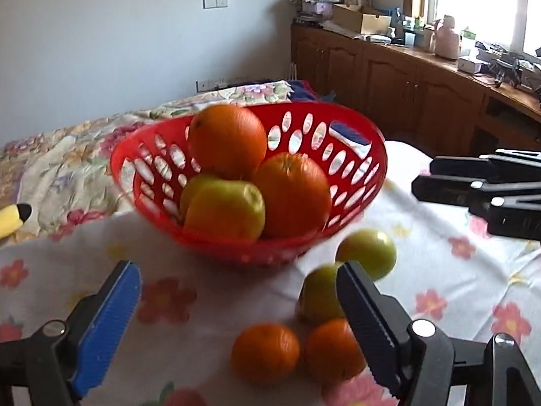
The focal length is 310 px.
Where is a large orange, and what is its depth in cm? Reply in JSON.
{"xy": [227, 137], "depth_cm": 28.9}
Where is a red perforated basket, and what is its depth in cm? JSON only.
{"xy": [151, 162], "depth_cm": 31.2}
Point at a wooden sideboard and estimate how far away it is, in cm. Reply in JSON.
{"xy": [428, 105], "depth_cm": 126.7}
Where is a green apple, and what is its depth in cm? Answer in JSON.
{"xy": [372, 248], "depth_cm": 23.5}
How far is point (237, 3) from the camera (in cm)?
187.1
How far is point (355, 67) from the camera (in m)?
1.66
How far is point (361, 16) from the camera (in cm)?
149.0
